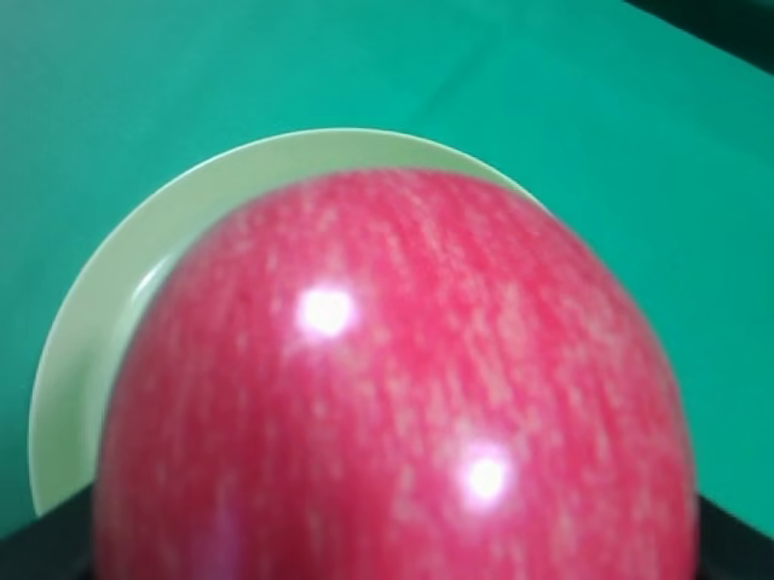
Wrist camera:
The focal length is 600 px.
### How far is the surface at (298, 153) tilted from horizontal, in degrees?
47 deg

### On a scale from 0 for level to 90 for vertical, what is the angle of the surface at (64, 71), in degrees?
0 deg

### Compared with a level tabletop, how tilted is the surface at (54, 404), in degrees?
40 deg

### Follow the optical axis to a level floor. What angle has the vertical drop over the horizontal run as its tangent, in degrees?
67 deg

